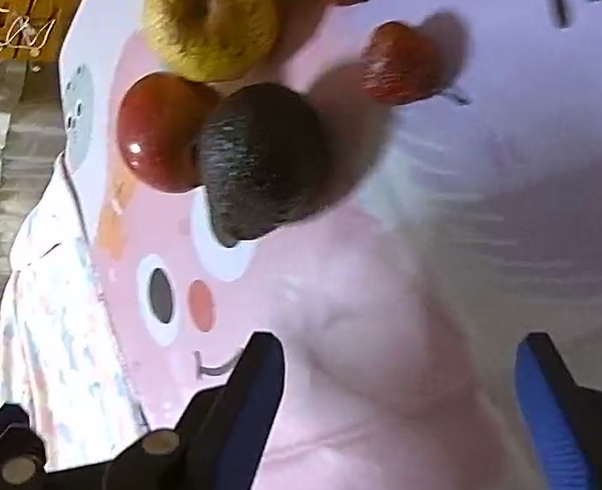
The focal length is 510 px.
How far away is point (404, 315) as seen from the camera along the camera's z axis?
212mm

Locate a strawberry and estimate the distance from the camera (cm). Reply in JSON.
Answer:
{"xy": [399, 61], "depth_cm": 17.4}

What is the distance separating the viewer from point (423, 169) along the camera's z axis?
198 millimetres

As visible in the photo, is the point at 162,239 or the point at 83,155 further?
the point at 83,155

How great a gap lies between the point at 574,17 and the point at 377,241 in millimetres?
123

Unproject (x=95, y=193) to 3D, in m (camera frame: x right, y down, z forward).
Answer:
(-0.202, -0.046, 0.465)

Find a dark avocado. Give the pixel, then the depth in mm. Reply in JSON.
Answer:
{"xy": [264, 160], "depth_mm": 204}

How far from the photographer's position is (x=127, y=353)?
0.440 m

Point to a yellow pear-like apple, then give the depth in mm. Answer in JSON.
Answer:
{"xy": [213, 17], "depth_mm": 216}

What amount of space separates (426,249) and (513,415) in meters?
0.076

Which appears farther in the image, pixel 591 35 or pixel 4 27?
pixel 4 27

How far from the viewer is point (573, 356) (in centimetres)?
15.9

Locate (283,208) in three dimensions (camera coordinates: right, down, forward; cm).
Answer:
(-0.7, -1.5, 21.7)

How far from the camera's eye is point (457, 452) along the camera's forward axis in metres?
0.199

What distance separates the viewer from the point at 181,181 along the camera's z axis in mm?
265

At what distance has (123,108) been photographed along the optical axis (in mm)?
258

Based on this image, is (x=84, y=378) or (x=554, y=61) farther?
(x=84, y=378)

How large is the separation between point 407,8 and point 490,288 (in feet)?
0.398

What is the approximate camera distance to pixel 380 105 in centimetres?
21.1

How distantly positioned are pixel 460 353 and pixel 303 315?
90mm

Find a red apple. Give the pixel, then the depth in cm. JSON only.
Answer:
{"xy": [160, 131], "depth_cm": 24.8}
